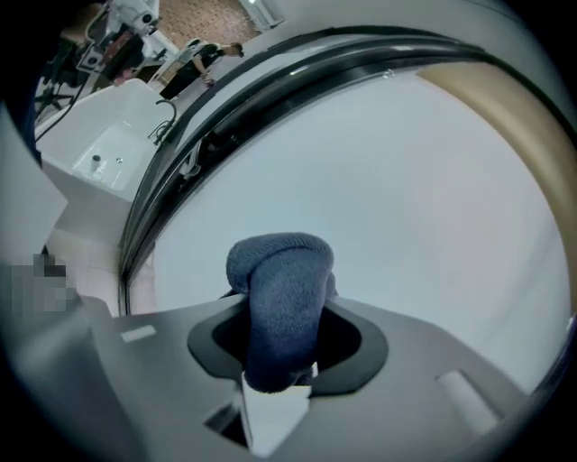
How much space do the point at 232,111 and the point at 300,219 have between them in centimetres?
30.7

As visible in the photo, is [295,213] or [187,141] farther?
[187,141]

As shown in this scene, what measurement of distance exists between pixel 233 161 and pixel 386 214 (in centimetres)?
26.5

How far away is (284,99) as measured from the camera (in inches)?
8.79

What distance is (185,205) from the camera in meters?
0.286

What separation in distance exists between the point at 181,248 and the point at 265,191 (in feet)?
0.731

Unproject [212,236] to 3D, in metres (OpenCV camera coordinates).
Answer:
(-0.124, 0.017, 0.205)

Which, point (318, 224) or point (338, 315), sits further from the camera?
point (318, 224)

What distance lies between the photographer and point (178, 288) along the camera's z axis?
0.213 metres

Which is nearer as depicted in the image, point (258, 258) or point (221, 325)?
point (221, 325)

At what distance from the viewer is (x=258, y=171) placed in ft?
0.665

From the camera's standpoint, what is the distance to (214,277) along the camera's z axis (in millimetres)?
178

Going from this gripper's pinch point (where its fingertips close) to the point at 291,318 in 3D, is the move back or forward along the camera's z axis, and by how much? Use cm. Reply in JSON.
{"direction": "back", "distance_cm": 3.6}

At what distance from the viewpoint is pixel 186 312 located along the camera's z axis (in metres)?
0.058

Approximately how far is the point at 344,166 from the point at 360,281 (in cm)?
12.3

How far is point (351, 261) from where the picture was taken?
11.3 centimetres

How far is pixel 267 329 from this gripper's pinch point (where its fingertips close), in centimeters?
3.9

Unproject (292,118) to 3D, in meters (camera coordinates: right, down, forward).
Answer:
(0.008, -0.199, 0.213)

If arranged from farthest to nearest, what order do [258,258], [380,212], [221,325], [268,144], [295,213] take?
[268,144], [295,213], [380,212], [258,258], [221,325]

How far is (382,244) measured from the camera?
106mm

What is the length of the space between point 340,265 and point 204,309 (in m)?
0.110

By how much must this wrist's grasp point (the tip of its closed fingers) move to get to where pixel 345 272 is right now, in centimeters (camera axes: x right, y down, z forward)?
(5.8, -1.2, 0.6)

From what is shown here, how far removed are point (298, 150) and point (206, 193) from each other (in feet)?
0.676

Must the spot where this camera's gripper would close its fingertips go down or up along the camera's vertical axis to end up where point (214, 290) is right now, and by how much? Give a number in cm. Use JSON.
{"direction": "down", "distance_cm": 3.8}

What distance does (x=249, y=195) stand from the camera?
0.639 ft

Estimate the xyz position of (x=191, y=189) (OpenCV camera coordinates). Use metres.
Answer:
(-0.231, -0.089, 0.279)

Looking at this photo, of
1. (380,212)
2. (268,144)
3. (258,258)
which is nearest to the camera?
(258,258)
